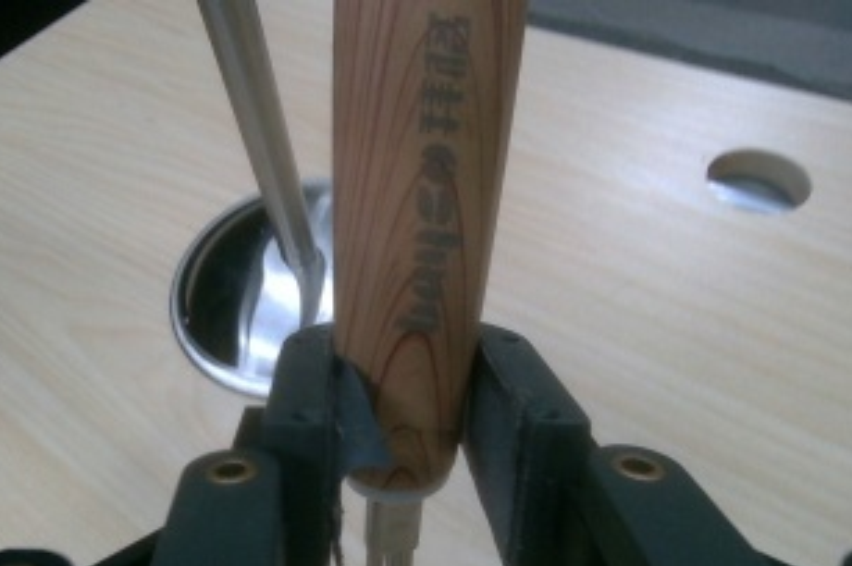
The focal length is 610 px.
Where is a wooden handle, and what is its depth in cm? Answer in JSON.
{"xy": [426, 51], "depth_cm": 7.3}
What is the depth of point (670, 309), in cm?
28.0
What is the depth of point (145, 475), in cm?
27.1
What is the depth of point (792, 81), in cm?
114.1
